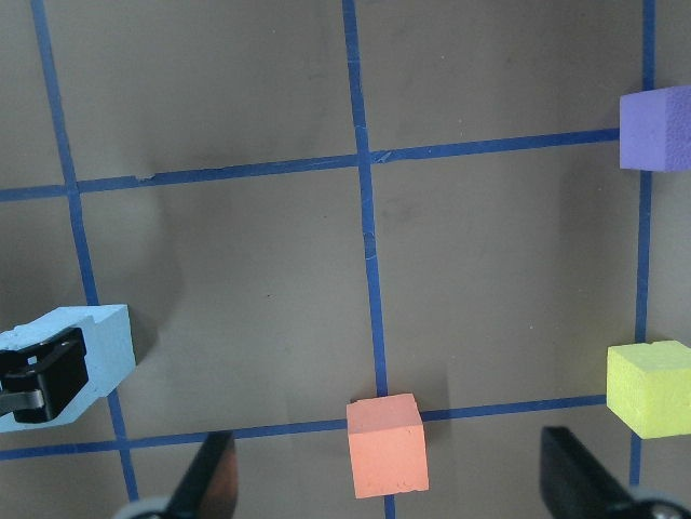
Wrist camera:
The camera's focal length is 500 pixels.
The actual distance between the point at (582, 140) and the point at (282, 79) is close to 25.1 centimeters.
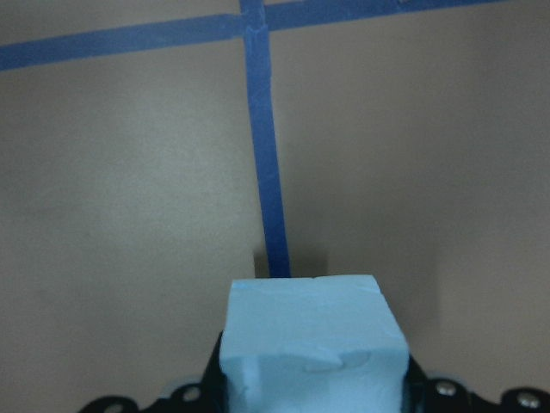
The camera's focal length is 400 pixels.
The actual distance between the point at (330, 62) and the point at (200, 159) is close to 6.9 centimeters.
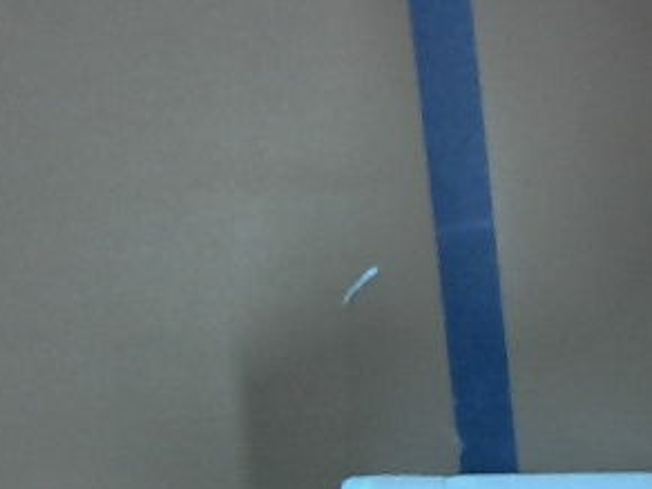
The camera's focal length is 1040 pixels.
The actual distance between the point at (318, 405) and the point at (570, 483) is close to 4.4 centimeters.
